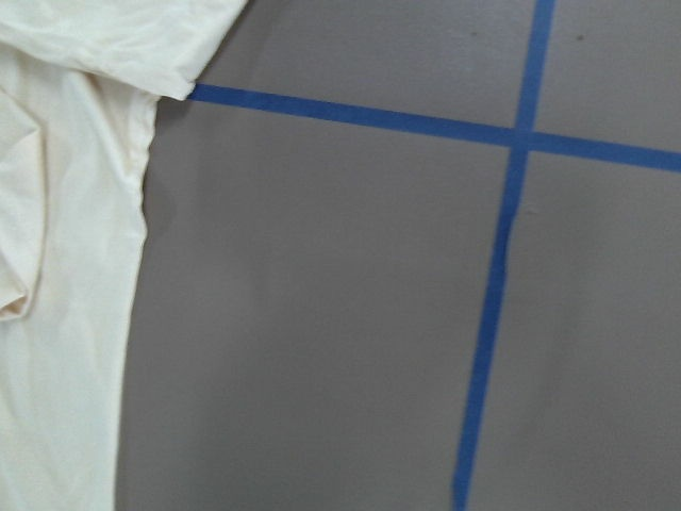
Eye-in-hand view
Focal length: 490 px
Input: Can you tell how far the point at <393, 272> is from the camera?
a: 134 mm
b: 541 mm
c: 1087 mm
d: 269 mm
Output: d
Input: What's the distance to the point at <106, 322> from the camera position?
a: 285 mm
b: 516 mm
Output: a
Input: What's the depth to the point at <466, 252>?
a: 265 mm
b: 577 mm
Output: a
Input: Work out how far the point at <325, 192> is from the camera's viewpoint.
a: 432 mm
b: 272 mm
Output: b
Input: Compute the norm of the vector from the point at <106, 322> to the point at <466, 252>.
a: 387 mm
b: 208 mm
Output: b
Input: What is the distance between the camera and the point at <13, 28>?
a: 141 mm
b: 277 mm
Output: b
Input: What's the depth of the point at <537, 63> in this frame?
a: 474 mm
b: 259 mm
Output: b
